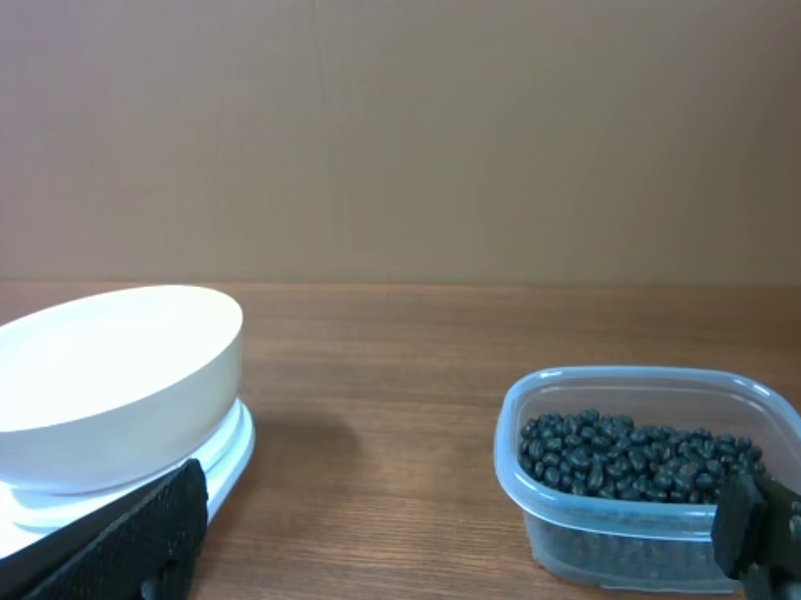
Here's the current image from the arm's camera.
Operator: Is the scale seen at x=5, y=517 most distant from the left or right edge of the photo?
Robot: right
Operator: Want the white bowl seen at x=92, y=390 closer to the image centre? Push it from which side, right or left?
Robot: left
